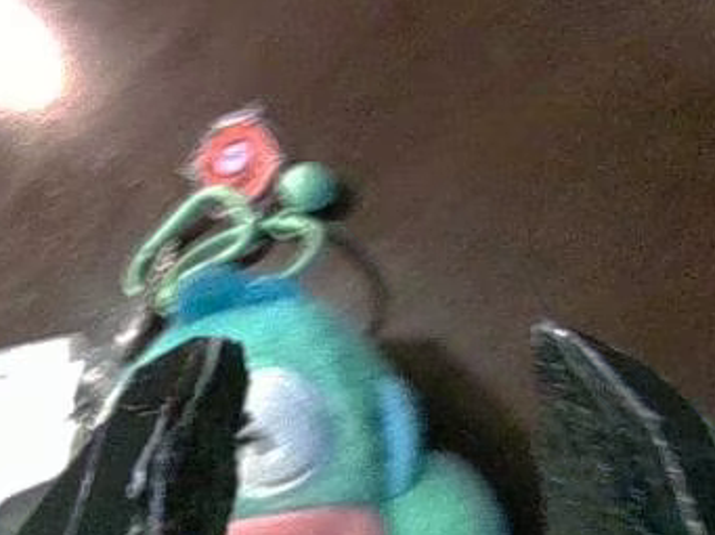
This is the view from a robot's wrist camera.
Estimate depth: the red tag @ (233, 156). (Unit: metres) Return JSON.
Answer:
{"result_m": 0.226}
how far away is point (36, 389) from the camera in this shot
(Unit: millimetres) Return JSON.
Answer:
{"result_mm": 230}
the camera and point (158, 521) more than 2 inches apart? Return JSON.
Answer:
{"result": true}
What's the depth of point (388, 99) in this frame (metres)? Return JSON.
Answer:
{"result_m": 0.212}
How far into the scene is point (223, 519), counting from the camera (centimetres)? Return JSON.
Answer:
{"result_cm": 9.5}
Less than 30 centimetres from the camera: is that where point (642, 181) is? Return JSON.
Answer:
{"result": true}
